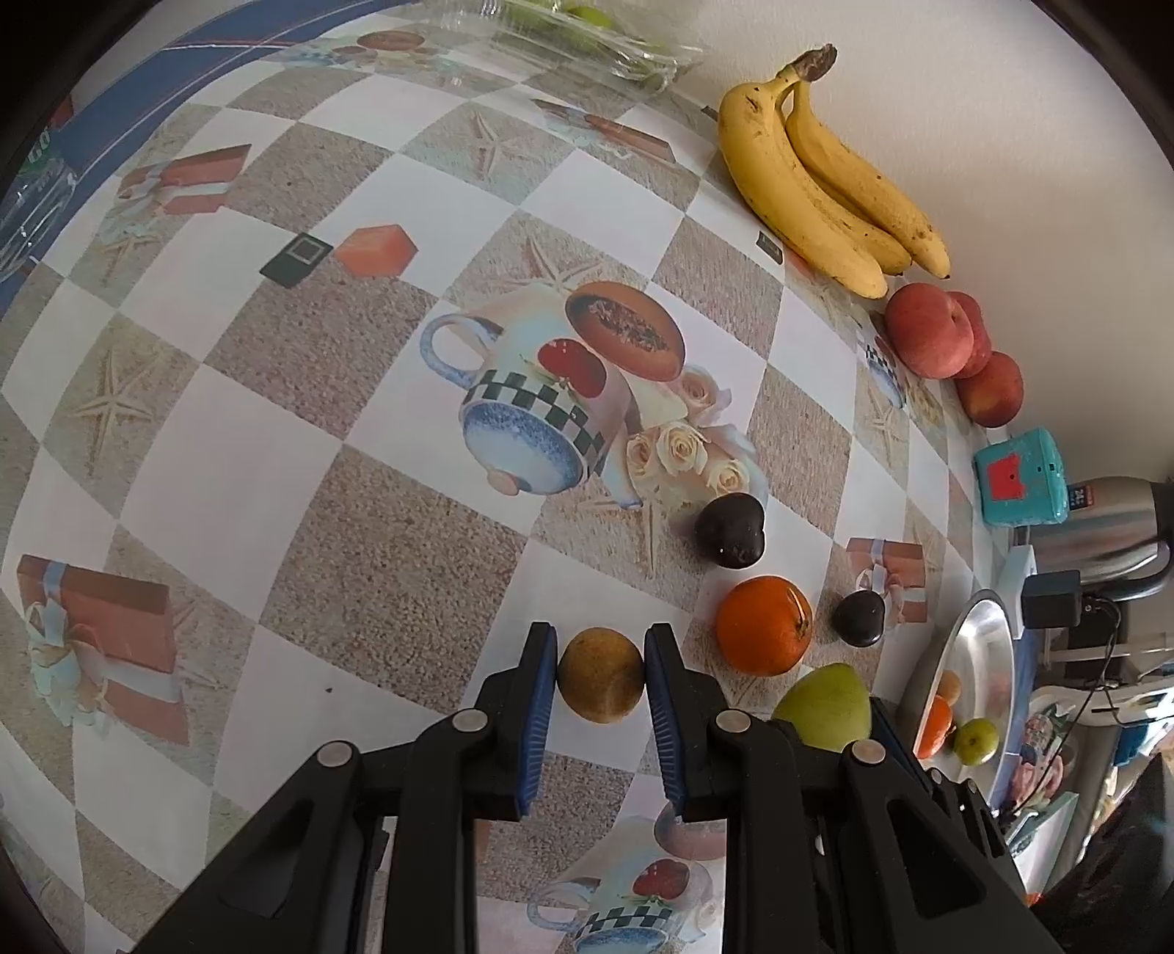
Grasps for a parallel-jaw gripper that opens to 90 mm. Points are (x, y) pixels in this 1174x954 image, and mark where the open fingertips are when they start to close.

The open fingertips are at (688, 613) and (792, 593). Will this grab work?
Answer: Yes

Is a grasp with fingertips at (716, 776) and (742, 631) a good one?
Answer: No

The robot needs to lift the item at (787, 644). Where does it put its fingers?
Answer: [[737, 700], [752, 551]]

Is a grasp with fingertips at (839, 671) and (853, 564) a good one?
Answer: Yes

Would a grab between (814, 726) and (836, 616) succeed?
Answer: No

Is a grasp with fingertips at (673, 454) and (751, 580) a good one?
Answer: No

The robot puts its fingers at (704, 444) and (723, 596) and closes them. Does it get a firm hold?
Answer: No

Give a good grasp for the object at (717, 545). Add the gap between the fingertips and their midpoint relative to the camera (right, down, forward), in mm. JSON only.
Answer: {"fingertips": [[657, 535], [768, 534]], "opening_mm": 52, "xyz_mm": [46, 6, 162]}

